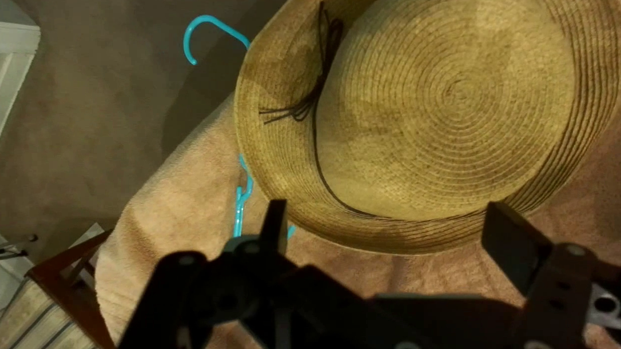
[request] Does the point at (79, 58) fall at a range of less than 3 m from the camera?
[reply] Yes
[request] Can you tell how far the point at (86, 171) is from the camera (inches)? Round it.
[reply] I'd say 61 in.
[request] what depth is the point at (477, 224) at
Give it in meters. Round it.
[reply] It's about 0.29 m away.
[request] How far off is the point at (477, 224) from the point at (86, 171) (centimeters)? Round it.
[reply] Looks like 166 cm.
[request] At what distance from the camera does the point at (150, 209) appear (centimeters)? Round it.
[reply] 48 cm or so.
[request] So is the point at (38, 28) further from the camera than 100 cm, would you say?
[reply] Yes
